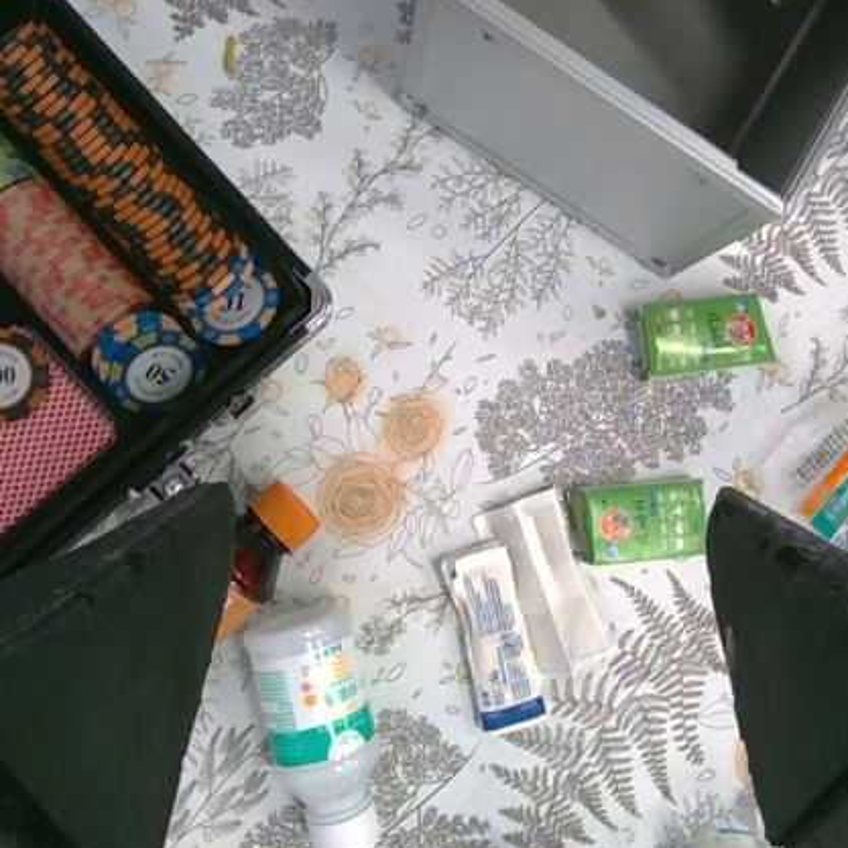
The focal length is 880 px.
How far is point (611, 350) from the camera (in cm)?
42.7
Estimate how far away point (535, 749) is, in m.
0.408
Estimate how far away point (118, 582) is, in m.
0.103
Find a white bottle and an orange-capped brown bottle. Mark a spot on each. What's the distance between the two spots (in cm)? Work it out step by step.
White bottle: pixel (308, 710), depth ≈ 35.1 cm
Orange-capped brown bottle: pixel (263, 529), depth ≈ 36.4 cm
Offset in the image plane ≈ 7.4 cm
Depth offset = 36.4 − 35.1 = 1.3 cm
Distance = √(offset in the image plane² + depth offset²) = √(7.4² + 1.3²) = 7.5 cm
